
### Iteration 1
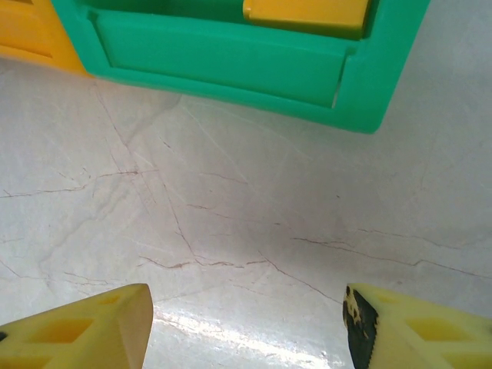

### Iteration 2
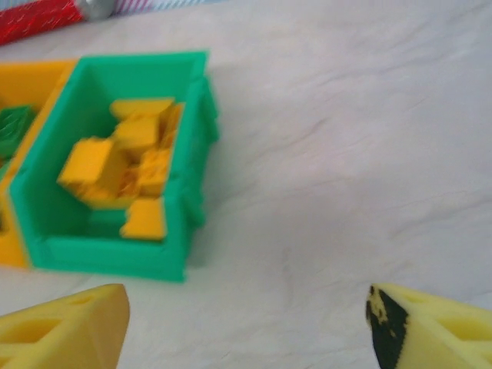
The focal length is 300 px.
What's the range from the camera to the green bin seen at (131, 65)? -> 26.7 cm.
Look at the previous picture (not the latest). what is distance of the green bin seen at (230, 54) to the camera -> 10.2 cm.
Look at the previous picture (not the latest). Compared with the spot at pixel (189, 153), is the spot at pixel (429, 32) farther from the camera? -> No.
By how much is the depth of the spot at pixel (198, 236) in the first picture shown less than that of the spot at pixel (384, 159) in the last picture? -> 11.9 cm.
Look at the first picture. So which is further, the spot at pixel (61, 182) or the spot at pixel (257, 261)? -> The spot at pixel (61, 182).
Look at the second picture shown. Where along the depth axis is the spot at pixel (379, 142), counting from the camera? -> 27.6 cm.
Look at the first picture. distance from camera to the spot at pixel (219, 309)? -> 14.3 cm.
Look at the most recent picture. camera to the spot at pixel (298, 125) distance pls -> 29.9 cm.
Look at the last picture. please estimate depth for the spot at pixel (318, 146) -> 28.3 cm.
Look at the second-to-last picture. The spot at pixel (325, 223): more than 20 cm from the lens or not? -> No.
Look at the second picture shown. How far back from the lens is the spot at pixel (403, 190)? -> 25.0 cm.
